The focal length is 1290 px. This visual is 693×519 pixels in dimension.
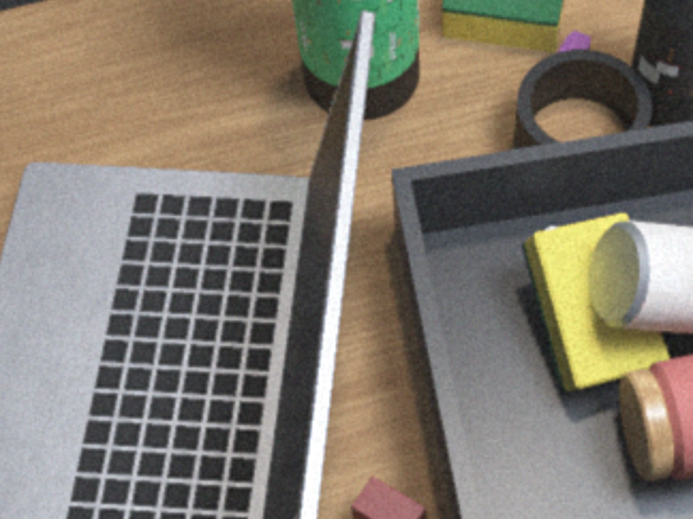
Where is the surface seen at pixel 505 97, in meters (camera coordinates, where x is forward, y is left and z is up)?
(0.956, -0.119, 0.122)

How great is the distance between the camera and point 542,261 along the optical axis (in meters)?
0.81

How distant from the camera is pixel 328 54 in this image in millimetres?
892

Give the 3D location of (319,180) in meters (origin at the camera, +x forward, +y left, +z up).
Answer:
(0.822, 0.017, 0.050)

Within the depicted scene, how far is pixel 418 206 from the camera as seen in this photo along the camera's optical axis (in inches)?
34.10

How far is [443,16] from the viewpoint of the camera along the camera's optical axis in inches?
37.91

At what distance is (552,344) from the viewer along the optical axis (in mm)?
822

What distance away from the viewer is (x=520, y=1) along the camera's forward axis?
953 mm

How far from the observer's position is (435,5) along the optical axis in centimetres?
100.3

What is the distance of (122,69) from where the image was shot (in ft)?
3.25

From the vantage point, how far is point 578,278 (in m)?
0.81
